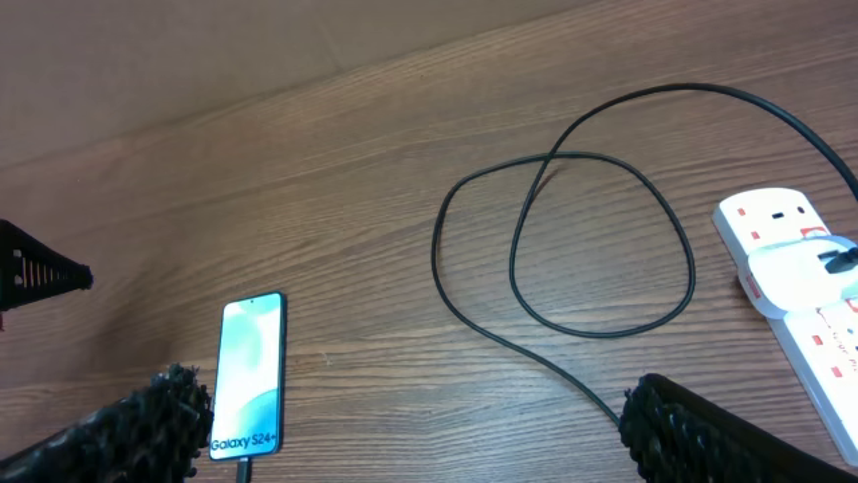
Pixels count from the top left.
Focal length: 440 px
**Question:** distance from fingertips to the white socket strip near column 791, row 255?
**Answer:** Approx. 33.3 cm

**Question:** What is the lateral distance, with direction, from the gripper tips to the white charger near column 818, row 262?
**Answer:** 26.8 cm right

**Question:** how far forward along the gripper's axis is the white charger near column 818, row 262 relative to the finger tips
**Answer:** Approx. 19.2 cm

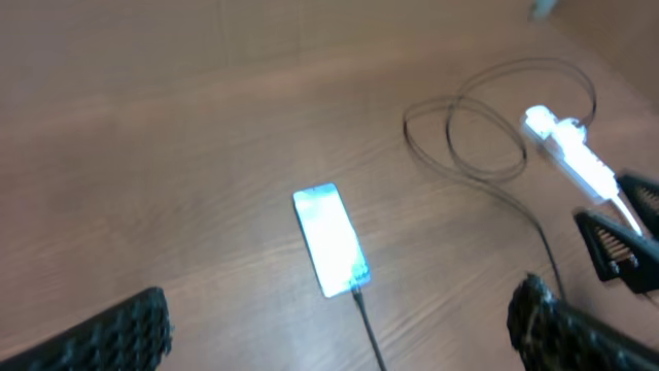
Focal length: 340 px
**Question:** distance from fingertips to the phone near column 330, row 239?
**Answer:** Approx. 41.4 cm

